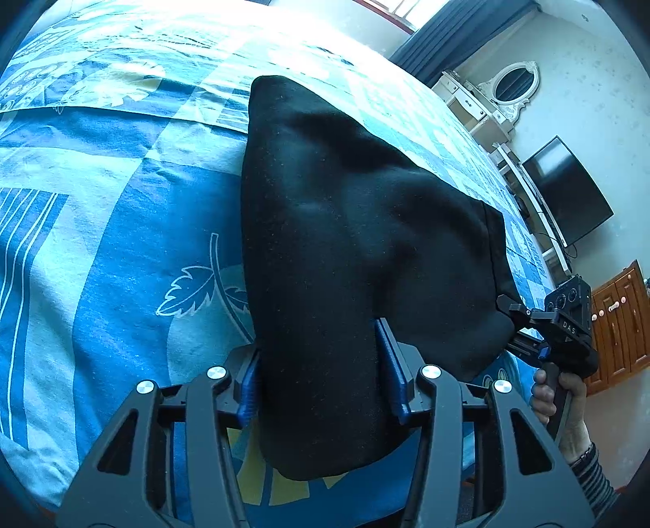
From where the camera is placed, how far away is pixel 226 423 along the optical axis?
6.1cm

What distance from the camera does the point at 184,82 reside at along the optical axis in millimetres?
185

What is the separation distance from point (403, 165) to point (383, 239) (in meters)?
0.090

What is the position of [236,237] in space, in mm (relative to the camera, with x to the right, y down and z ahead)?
(-52, -15, 141)

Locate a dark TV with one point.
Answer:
[569, 203]

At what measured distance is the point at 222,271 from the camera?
12.7 cm

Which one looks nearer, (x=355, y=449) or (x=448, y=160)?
(x=355, y=449)

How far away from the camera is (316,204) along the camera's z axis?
0.110 meters

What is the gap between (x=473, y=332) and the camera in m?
0.152

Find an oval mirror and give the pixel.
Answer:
[514,84]

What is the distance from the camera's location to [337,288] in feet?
0.308

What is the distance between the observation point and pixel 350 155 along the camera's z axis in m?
0.151

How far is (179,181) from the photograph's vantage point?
0.448ft

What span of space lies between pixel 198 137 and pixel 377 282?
171mm

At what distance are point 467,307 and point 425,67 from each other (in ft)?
10.827

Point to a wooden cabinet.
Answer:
[622,317]

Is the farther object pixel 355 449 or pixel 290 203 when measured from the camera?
pixel 290 203

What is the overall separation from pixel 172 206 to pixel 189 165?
40 mm

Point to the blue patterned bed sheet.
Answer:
(102, 244)

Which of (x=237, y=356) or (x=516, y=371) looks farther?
(x=516, y=371)

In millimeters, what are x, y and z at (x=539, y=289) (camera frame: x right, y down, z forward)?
(578, 72, 487)
